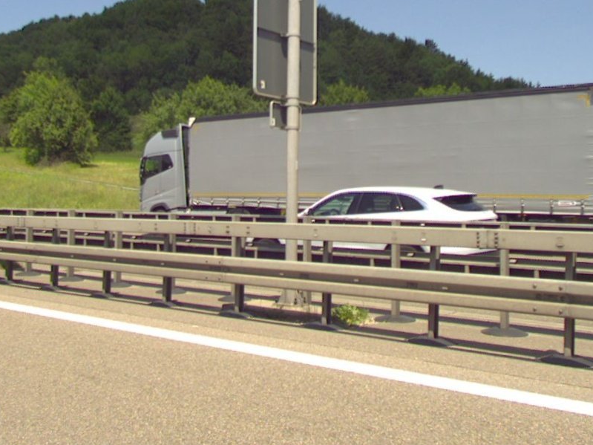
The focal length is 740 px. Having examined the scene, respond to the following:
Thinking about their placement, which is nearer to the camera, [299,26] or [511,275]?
[511,275]

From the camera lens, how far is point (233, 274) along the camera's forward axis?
28.8 feet

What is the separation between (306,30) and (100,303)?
15.0ft

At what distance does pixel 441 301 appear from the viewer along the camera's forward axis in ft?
23.3

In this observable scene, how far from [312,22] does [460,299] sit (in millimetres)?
4504

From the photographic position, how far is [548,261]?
8540 mm

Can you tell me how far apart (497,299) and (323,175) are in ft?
50.8

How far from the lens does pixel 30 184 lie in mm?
54330

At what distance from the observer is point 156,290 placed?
1182cm

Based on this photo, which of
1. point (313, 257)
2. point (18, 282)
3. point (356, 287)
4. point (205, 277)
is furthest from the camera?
point (18, 282)

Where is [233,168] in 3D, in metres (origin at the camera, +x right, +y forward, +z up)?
(-2.17, 25.10, 1.80)

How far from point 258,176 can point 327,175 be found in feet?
8.71

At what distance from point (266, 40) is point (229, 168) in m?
16.3

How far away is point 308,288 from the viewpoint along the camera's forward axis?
8.10 m

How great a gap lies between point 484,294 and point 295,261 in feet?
9.69

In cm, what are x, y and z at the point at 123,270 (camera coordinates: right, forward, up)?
(-235, 993, -62)

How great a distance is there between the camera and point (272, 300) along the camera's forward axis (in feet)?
35.7

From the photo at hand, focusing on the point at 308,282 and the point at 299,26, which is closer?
the point at 308,282

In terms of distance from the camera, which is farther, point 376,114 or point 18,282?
point 376,114

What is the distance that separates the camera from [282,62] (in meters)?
9.33

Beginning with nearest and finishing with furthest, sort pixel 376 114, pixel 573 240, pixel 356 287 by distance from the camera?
1. pixel 573 240
2. pixel 356 287
3. pixel 376 114

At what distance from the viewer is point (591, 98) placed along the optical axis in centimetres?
1749

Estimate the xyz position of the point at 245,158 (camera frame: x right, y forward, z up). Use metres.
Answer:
(-1.68, 23.93, 2.02)
